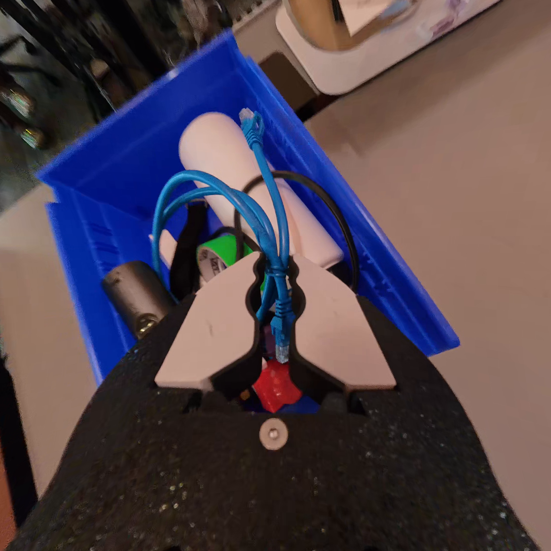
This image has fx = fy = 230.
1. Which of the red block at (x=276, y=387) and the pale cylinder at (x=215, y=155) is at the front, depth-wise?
That's the red block.
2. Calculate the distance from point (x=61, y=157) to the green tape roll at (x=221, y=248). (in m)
Approximately 0.174 meters.
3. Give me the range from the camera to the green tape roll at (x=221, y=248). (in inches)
Estimated at 7.2 inches.
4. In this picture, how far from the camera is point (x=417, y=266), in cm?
Approximately 22.4 centimeters.
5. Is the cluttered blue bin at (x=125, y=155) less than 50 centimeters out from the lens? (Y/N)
Y
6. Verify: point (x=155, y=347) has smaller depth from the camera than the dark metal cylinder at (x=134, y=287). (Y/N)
Y
